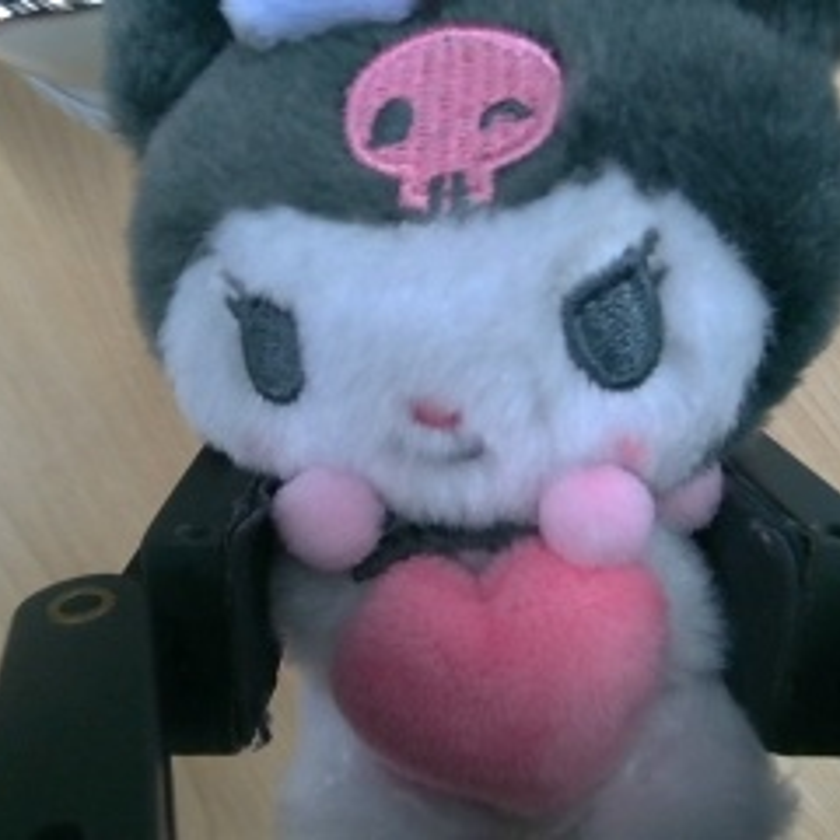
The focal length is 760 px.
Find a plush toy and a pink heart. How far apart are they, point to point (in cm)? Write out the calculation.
Plush toy: pixel (498, 232), depth ≈ 6.6 cm
Pink heart: pixel (498, 663), depth ≈ 6.8 cm
Offset across the image ≈ 3.8 cm
Depth offset = 6.8 − 6.6 = 0.2 cm
Straight-line distance = √(offset across the image² + depth offset²) = √(3.8² + 0.2²) = 3.8 cm
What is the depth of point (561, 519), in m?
0.070
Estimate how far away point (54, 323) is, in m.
0.260
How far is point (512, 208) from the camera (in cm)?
6.6
